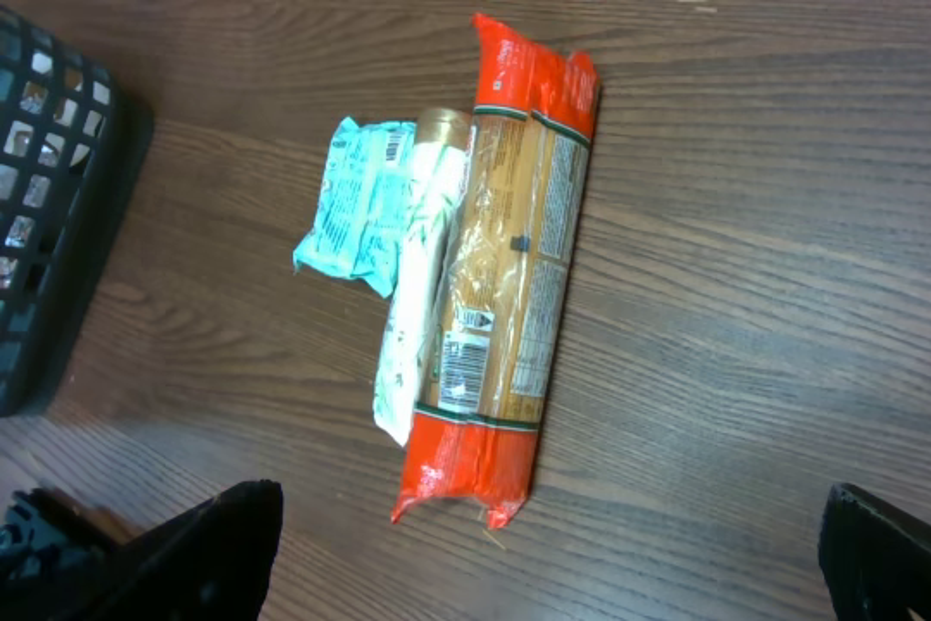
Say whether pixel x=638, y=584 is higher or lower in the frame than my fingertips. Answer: lower
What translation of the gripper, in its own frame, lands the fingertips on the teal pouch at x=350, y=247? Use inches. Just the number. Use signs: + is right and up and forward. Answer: (-5.5, -2.1, 11.8)
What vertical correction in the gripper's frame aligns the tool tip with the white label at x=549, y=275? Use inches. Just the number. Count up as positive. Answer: -2.1
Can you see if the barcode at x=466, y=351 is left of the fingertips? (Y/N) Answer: Y
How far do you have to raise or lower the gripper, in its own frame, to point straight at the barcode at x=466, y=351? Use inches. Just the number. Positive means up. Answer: -3.3
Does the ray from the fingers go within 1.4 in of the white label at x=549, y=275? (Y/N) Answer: N
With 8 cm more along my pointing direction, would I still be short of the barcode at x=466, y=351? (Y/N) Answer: Y
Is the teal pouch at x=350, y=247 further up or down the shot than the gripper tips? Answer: up
